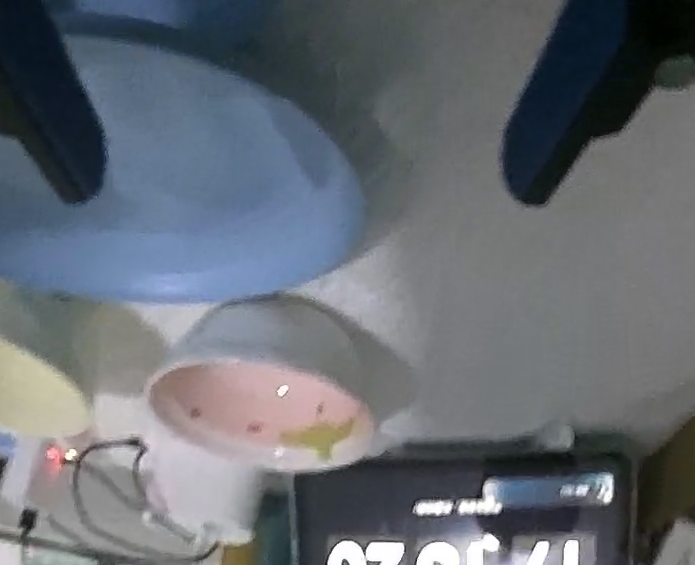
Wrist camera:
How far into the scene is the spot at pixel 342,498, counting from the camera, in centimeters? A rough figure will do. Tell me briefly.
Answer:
Depth: 43 cm.
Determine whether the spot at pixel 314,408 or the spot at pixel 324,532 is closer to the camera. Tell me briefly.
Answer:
The spot at pixel 314,408 is closer.
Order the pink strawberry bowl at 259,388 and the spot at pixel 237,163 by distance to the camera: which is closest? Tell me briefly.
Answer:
the spot at pixel 237,163
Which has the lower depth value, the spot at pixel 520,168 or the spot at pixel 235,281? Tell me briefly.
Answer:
It's the spot at pixel 520,168.
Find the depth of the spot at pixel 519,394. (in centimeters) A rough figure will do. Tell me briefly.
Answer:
37 cm.
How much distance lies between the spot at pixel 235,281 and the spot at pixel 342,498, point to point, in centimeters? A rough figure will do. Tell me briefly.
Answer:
Looks like 23 cm.
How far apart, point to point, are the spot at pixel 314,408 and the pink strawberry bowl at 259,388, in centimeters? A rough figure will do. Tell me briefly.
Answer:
Around 4 cm.
